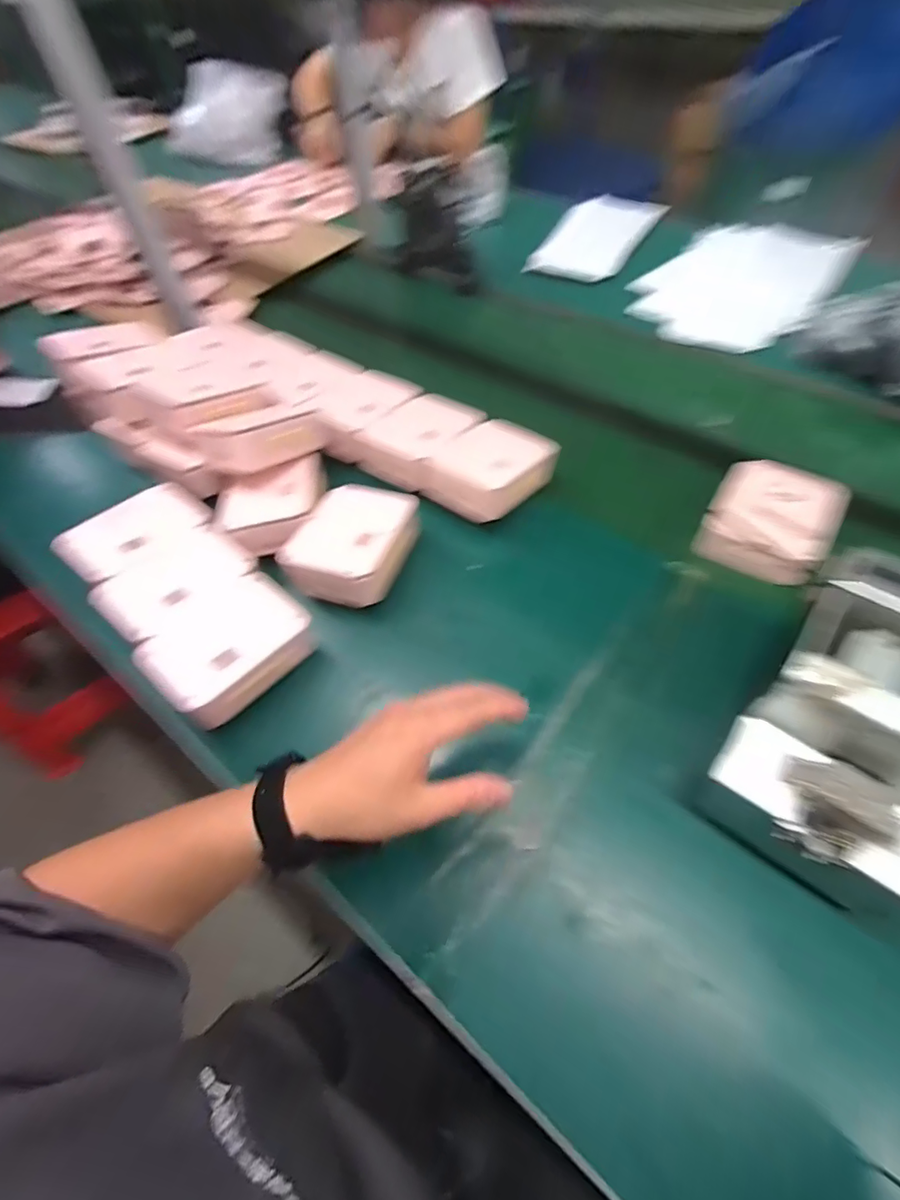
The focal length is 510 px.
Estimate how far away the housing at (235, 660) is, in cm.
49.7
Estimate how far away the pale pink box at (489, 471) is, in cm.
59.2
